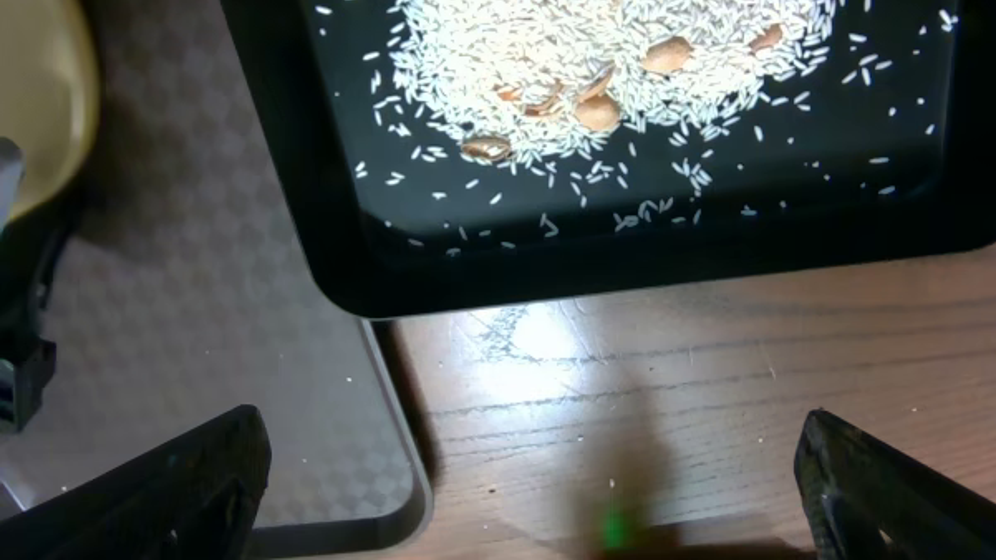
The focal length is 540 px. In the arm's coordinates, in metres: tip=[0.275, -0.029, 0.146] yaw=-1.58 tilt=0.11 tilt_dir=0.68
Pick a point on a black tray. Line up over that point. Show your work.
Black tray: at (970, 173)
Going straight down, the gripper lands at: (552, 221)
Gap right in the image ≈ 0.163 m
Gap up in the image ≈ 0.028 m
Image right, in the arm's axes = (cos(yaw), sin(yaw)) = (cos(-1.58), sin(-1.58)) = (-0.009, -1.000)
Image up, in the arm's axes = (-sin(yaw), cos(yaw)) = (1.000, -0.009)
Move = gap right * image right + gap up * image up = 0.163 * (-0.009, -1.000) + 0.028 * (1.000, -0.009) = (0.027, -0.163) m
Goal = tip + move = (0.275, -0.029) + (0.027, -0.163) = (0.302, -0.192) m
Length of the move = sqrt(0.027^2 + (-0.163)^2) = 0.165 m
Lined up to begin with (within 0.02 m)? 0.165 >= 0.02, so no
